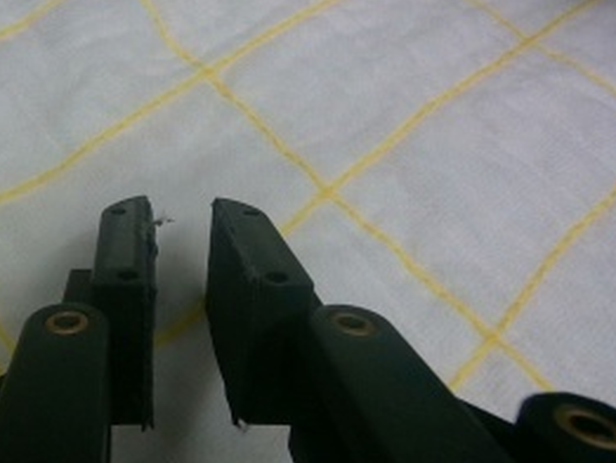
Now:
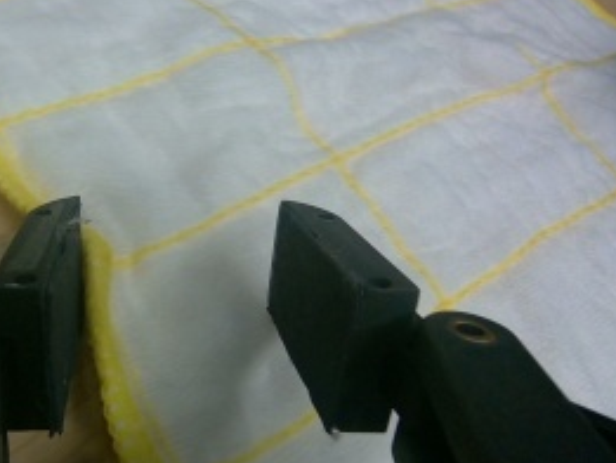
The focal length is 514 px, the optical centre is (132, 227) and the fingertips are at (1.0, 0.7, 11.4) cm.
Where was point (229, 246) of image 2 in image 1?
[92, 179]
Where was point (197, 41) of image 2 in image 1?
out of view
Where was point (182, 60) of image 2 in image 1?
[42, 6]
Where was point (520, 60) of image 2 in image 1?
out of view
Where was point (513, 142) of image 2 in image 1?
[398, 21]
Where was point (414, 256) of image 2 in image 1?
[291, 151]
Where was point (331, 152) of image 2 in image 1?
[201, 66]
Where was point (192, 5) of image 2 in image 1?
out of view
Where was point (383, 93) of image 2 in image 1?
out of view
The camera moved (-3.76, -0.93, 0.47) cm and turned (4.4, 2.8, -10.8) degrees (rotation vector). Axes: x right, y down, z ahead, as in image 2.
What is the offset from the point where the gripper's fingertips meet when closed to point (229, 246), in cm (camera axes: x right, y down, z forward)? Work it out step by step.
Same point in image 1: (92, 179)
Lens distortion: small
Corrected for the turn = (92, 179) rotated by (-4.4, -2.8, 10.8) degrees = (73, 209)
Disparity in x = 73 − 229 = -156 px
Pixels from centre = 73 − 132 = -59 px
Depth = (focal length × move right − pixels from centre × move ahead) / disparity = (514 × (-3.76) − (-59) × 0.47) / (-156) = (-1932.64 − (-27.73)) / (-156) = -1904.91 / (-156) = 12.2 cm
Right of the camera = (x − centre x) × depth / focal length = (229 − 132) × 12.2 / 514 = 2.3 cm
Down from the camera = (y − centre y) × depth / focal length = (246 − 227) × 12.2 / 514 = 0.5 cm
Offset = (right, down, depth) − fingertips = (2.3, 0.5, 12.2) − (1.0, 0.7, 11.4) = (1.3, -0.2, 0.8) cm
Between the fingers? maybe
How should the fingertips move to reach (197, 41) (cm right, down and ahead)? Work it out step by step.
Same point in image 1: out of view, so can't triangulate
Estimated depth ≈ 16.0 cm
Right of the camera = (x − centre x) × depth / focal length = (197 − 132) × 16.0 / 514 = 2.0 cm
Down from the camera = (y − centre y) × depth / focal length = (41 − 227) × 16.0 / 514 = -5.8 cm
Offset = (right, down, depth) − fingertips = (2.0, -5.8, 16.0) − (1.0, 0.7, 11.4) = (1.0, -6.5, 4.6) cm
Between the fingers? no
